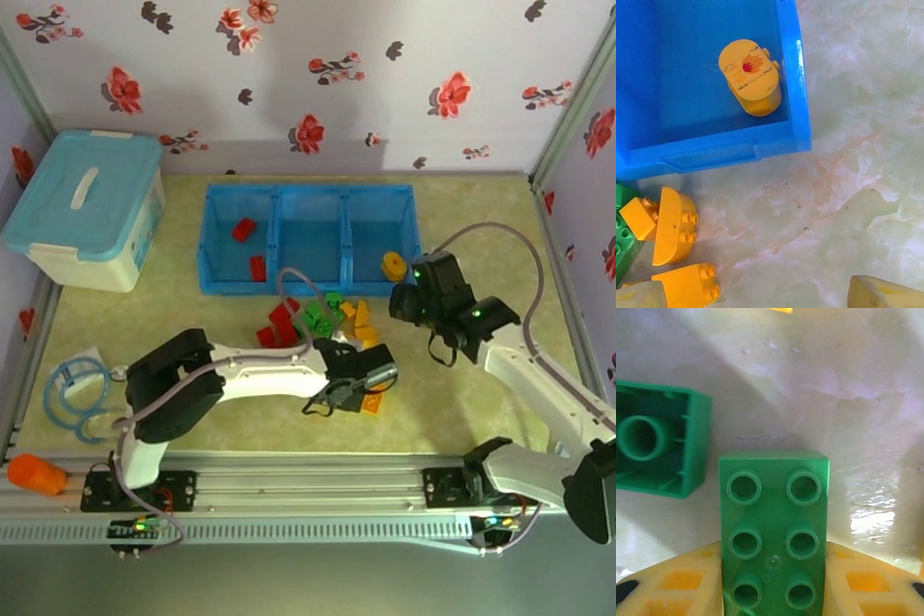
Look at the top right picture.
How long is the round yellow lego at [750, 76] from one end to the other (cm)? 7.0 cm
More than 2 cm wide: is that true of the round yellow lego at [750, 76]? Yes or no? Yes
